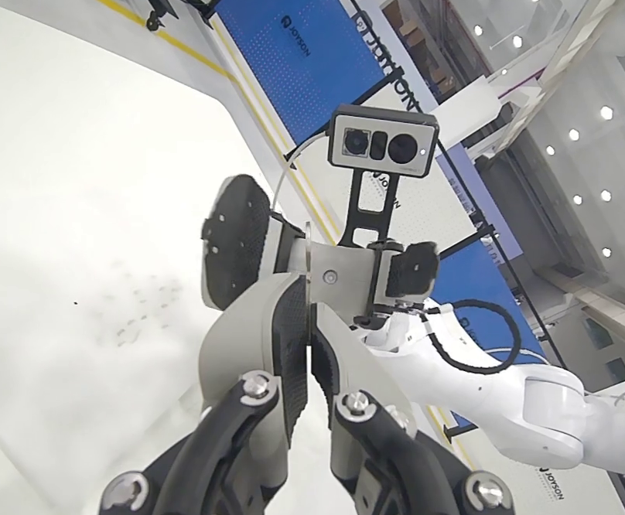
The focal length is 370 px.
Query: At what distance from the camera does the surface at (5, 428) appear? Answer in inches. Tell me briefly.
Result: Seen from the camera, the surface at (5, 428) lies at a depth of 7.7 in.
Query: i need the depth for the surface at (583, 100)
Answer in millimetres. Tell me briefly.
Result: The surface at (583, 100) appears at a camera distance of 5365 mm.
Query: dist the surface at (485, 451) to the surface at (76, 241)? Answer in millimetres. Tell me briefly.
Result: The estimated distance from the surface at (76, 241) to the surface at (485, 451) is 3935 mm.
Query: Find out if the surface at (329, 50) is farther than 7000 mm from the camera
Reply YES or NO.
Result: NO
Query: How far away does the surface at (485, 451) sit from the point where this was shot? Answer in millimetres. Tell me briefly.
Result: From the viewpoint of this photo, the surface at (485, 451) is 3252 mm away.
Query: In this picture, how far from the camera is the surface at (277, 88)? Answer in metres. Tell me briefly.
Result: From the lens, the surface at (277, 88) is about 3.473 m away.
